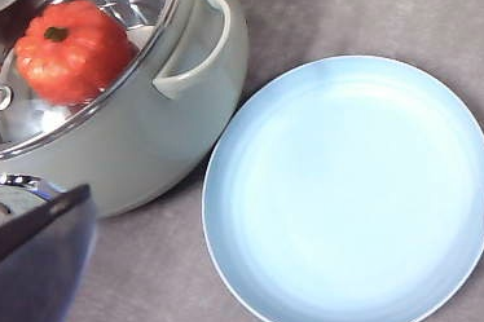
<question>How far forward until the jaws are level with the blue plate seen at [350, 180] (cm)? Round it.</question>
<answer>25</answer>
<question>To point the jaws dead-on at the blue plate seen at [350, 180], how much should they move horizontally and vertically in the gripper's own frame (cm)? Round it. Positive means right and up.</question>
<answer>4, -14</answer>
